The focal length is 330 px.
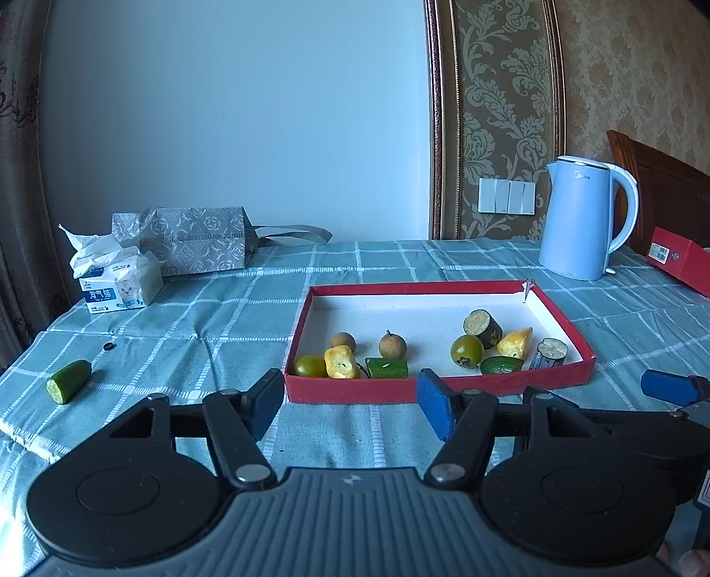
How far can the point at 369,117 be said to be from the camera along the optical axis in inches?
28.46

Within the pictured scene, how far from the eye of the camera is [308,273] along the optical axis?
1.879 ft

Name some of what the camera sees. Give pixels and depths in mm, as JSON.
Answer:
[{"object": "red tray", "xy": [399, 391], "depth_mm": 277}, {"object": "checked worktop", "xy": [222, 311], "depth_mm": 452}]

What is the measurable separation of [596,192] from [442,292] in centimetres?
38.1

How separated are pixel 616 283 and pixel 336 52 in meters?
0.819

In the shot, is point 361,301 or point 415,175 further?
point 415,175

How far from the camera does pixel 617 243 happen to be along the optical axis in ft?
1.626

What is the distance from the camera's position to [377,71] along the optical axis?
0.674 meters

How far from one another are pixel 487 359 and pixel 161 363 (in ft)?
1.184

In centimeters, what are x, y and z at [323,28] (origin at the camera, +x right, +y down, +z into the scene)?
(-7.0, -66.4, 62.8)

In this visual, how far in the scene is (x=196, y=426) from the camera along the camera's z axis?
0.085 metres

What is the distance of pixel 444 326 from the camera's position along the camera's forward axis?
0.397 meters

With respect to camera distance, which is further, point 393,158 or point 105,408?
point 393,158

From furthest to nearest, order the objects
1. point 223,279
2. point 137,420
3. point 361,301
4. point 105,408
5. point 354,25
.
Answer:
point 354,25 → point 223,279 → point 361,301 → point 105,408 → point 137,420

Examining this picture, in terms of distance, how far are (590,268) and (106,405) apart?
783 mm

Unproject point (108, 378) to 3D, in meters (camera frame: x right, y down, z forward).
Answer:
(-0.288, 0.098, 0.307)

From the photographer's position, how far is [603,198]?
0.472 meters

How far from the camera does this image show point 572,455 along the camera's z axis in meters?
0.056
